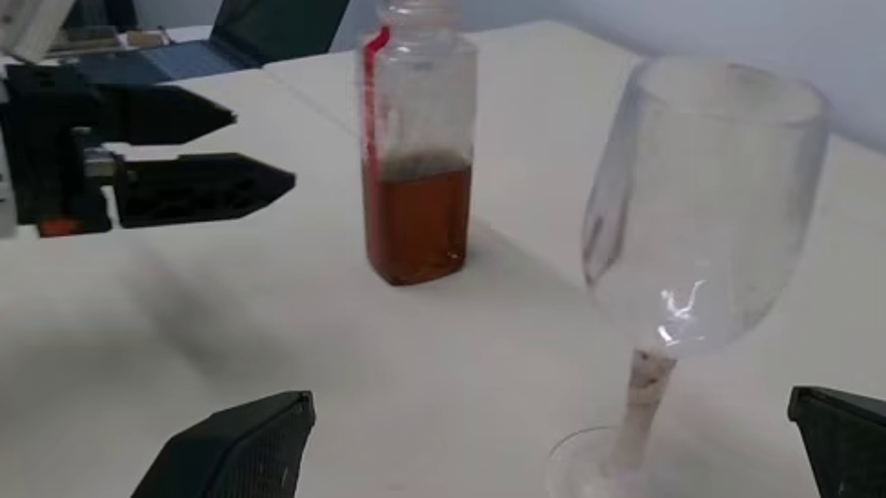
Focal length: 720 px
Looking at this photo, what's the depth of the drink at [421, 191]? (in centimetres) The drink at [421, 191] sits about 37.5 centimetres away.
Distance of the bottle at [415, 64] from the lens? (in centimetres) About 32.9 centimetres.
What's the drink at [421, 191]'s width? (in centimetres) 5.6 centimetres, roughly.
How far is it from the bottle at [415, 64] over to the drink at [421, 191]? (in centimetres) Roughly 6.7 centimetres in a straight line.
